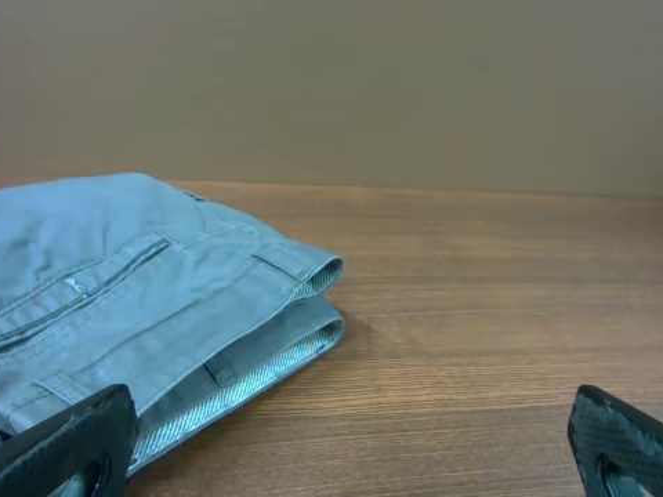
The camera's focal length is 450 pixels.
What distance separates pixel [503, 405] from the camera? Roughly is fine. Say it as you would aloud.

Thirty-two centimetres.

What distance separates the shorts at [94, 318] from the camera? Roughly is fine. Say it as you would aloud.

Twenty-eight centimetres.

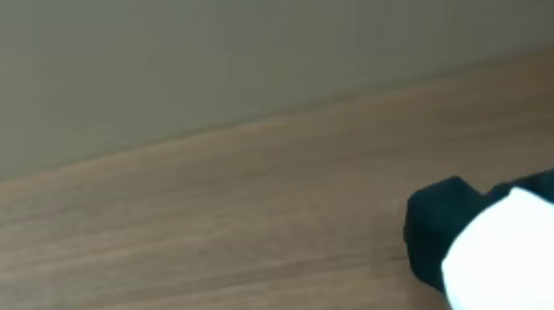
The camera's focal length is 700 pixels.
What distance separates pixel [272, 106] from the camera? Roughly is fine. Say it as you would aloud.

Sixty-three centimetres.

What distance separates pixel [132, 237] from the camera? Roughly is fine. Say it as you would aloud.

Fifty centimetres.

